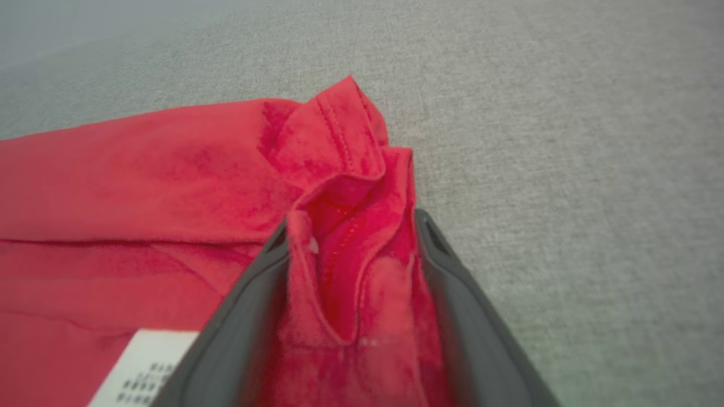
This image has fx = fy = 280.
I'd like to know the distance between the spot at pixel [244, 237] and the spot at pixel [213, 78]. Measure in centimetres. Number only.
12.3
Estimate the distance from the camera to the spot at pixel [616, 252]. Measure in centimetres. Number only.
8.2
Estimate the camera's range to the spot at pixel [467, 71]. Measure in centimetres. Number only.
13.3
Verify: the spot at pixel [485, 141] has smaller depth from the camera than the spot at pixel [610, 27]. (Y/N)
Y
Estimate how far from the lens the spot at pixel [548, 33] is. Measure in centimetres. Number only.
14.2
